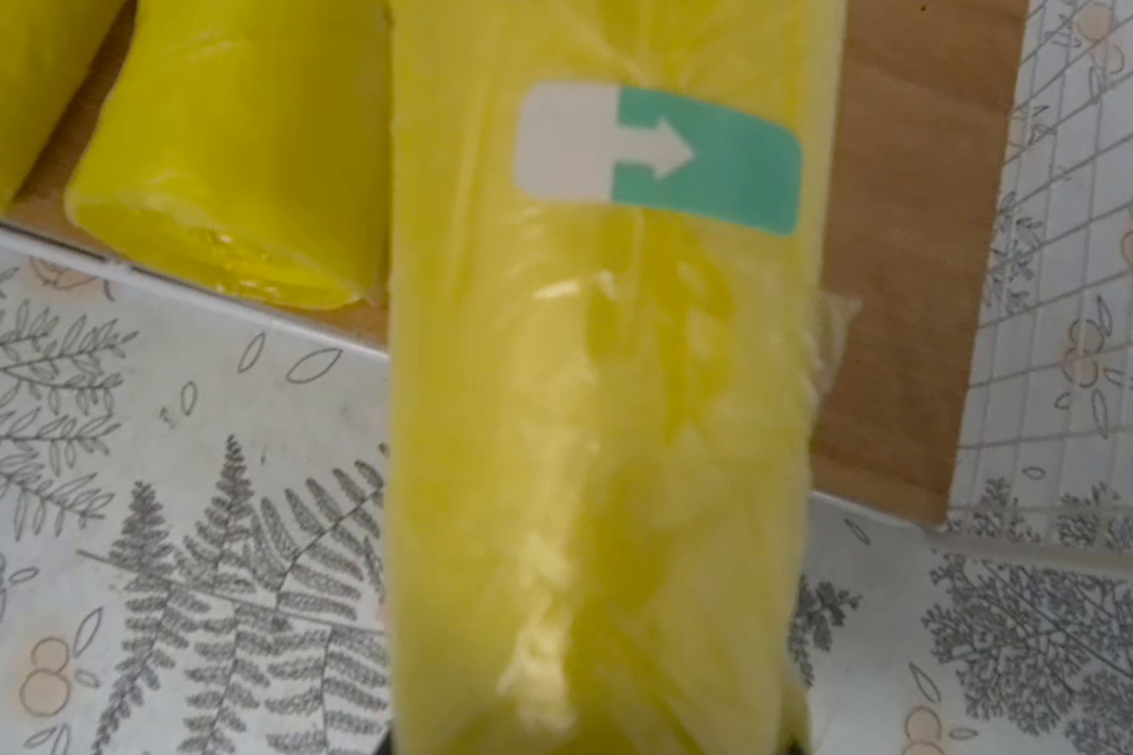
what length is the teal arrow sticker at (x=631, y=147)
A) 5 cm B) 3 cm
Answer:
B)
